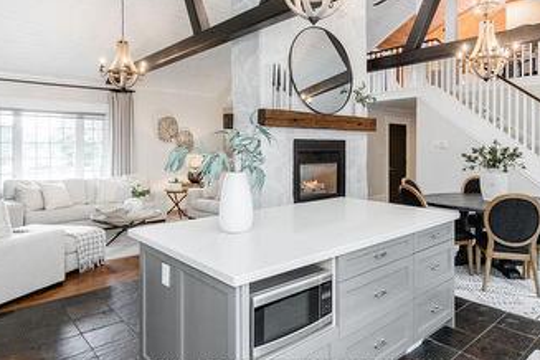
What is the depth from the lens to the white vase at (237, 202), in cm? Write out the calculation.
Edge pixels: (235, 171), (235, 233)
Physical span across the line of sight ~ 35.3 cm
Apparent span = 233 - 171 = 62 px
Focal length ~ 370 px
Depth = focal length * physical span / apparent span = 370 * 35.3 / 62 = 210.7 cm
